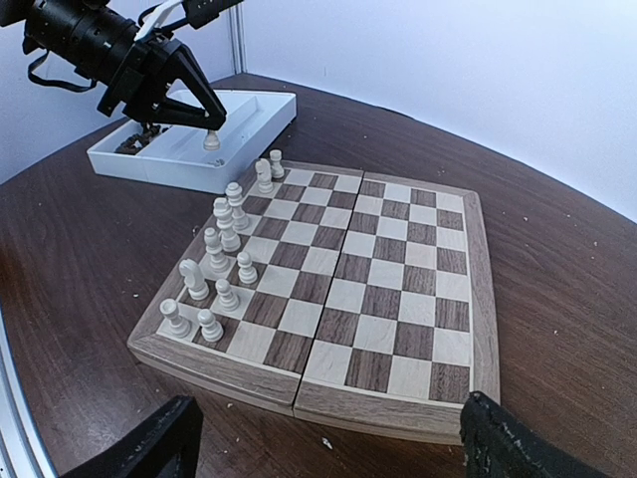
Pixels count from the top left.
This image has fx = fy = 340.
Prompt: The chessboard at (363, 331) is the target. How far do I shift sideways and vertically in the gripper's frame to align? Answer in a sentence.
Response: Shift 0.028 m right and 0.077 m down.

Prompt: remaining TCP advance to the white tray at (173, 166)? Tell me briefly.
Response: About 0.342 m, forward only.

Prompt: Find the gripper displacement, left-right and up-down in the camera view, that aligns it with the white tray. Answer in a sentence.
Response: Correction is 0.197 m left and 0.008 m up.

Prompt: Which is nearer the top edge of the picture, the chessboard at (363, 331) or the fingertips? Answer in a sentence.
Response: The chessboard at (363, 331) is closer to the top edge than the fingertips.

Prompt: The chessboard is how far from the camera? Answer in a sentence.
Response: The depth is 0.246 m.

